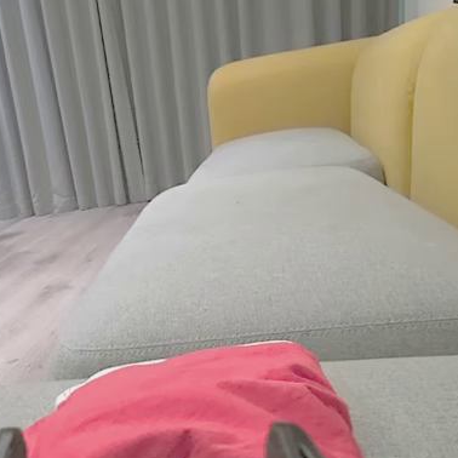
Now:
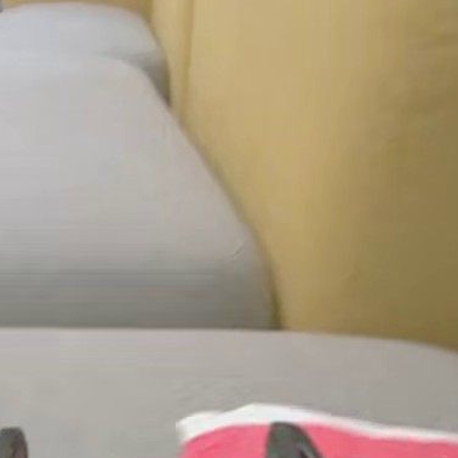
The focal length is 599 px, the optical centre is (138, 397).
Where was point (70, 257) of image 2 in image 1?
[384, 313]
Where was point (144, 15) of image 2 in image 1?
[346, 130]
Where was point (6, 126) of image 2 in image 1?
[286, 227]
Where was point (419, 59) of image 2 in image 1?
out of view
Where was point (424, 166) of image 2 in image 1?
out of view
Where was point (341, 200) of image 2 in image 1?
out of view
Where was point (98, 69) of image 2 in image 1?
[334, 177]
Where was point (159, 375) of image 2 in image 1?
out of view
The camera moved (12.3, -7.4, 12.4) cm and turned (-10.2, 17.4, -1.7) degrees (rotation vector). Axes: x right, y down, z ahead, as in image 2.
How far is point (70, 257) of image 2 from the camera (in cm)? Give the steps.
In image 1: (384, 313)
Lens distortion: small
Without the rotation = (384, 313) rotated by (10.2, -17.4, 1.7) degrees = (198, 215)
Shift in x = 198 - 70 = 128 px
Pixels from centre = 198 - 138 = 60 px
Depth = (focal length * move right - pixels from centre * move ahead) / shift = (599 * 12.3 - 60 * 12.4) / 128 = (7367.7 - 744) / 128 = 6623.7 / 128 = 51.7 cm
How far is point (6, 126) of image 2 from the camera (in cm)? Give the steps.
In image 1: (286, 227)
Lens distortion: small
Without the rotation = (286, 227) rotated by (10.2, -17.4, 1.7) degrees = (111, 113)
Shift in x = 111 - 6 = 105 px
Pixels from centre = 111 - 138 = -27 px
Depth = (focal length * move right - pixels from centre * move ahead) / shift = (599 * 12.3 - (-27) * 12.4) / 105 = (7367.7 - (-334.8)) / 105 = 7702.5 / 105 = 73.4 cm
